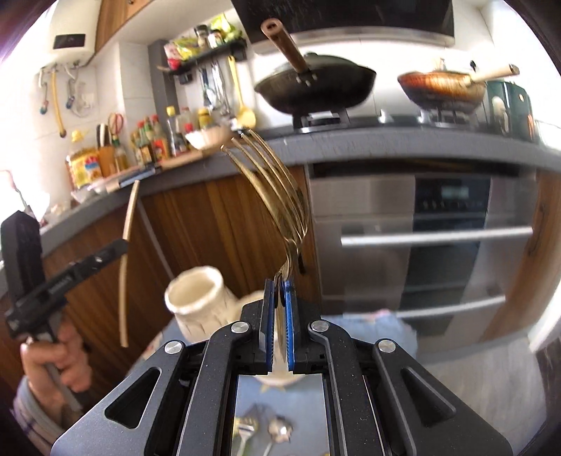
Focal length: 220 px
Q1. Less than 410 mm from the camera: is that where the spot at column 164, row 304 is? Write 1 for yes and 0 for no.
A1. 0

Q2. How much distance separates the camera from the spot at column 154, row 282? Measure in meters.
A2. The spot at column 154, row 282 sits about 0.565 m away.

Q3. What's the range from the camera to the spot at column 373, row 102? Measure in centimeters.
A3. Somewhere near 71.1 cm.

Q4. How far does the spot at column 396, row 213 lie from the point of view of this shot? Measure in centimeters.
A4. I'd estimate 36.8 cm.

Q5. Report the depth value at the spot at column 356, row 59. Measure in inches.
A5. The spot at column 356, row 59 sits about 25.1 in away.

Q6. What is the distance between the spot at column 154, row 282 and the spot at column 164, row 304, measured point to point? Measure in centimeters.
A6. The distance is about 8.5 cm.

